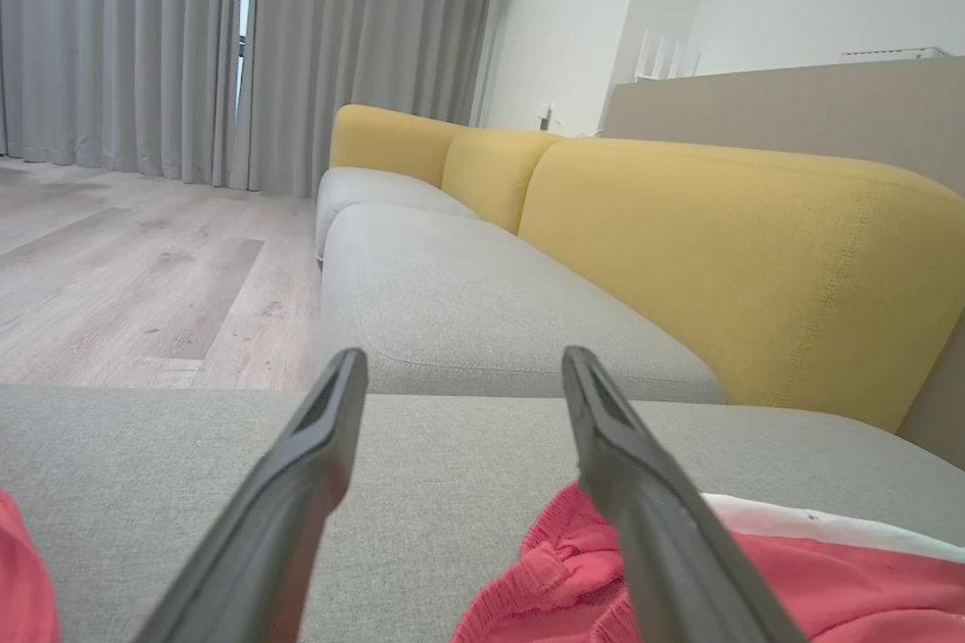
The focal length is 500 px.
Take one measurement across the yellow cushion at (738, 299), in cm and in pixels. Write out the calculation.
Actual span ≈ 40.2 cm
Edges: (723, 387), (764, 151)
Apparent span = √((764 - 723)² + (387 - 151)²) = 240 px
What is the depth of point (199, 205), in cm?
256.4
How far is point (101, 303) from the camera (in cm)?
130.6
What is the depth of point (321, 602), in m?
0.22
